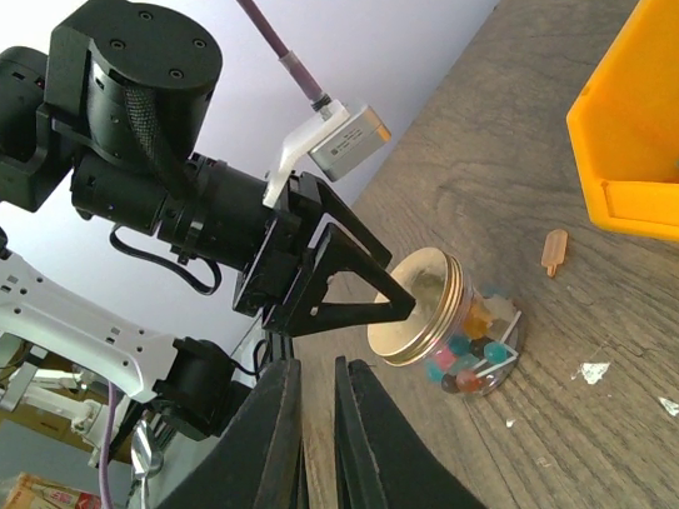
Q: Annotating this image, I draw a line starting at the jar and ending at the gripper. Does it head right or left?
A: left
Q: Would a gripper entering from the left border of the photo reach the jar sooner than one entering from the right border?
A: no
